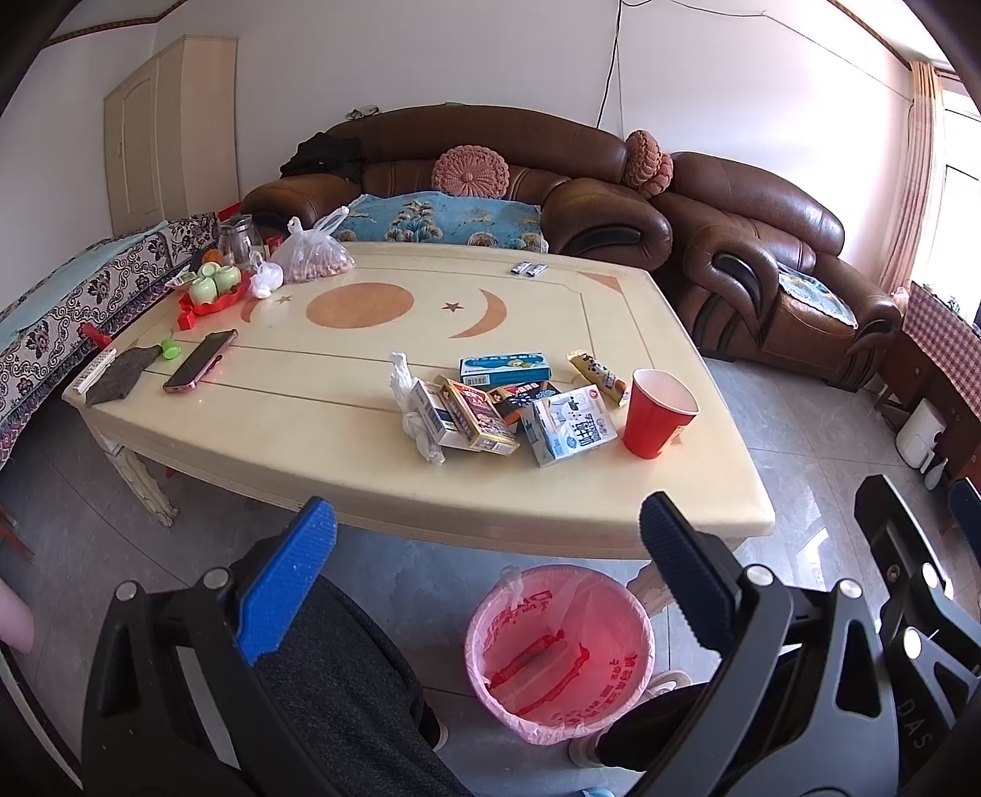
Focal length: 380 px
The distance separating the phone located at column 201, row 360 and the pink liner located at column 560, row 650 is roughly 82.7 cm.
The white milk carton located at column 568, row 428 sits 38.0 cm from the camera.
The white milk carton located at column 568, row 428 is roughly 6.5 cm across.
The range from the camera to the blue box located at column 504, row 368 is 46.9 cm.
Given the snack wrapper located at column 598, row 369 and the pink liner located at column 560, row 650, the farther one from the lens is the pink liner.
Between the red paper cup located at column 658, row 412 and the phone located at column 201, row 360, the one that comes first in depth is the red paper cup.
